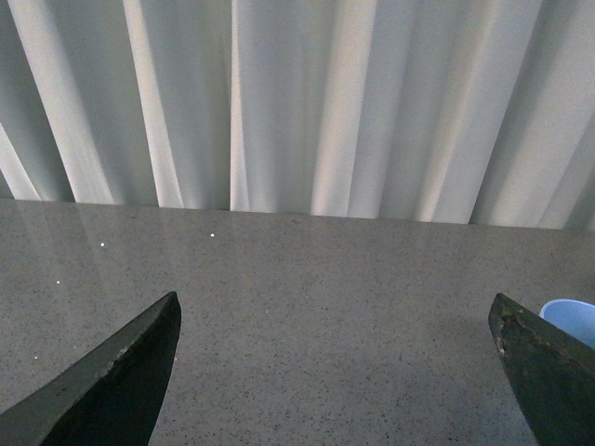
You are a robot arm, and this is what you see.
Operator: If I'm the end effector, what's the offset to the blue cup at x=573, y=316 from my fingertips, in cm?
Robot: Right 25.8 centimetres / down 18.1 centimetres / forward 18.6 centimetres
